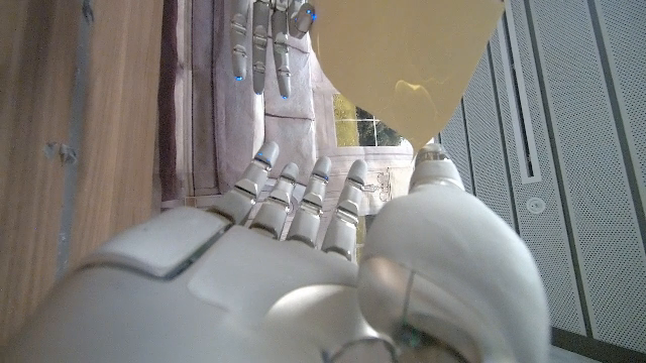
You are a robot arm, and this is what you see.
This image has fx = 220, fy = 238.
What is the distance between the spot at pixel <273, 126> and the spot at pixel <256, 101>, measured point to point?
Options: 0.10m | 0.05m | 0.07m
0.07m

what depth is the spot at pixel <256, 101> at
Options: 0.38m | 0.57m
0.57m

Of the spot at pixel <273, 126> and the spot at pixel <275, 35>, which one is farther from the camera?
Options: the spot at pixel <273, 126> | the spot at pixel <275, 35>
the spot at pixel <273, 126>

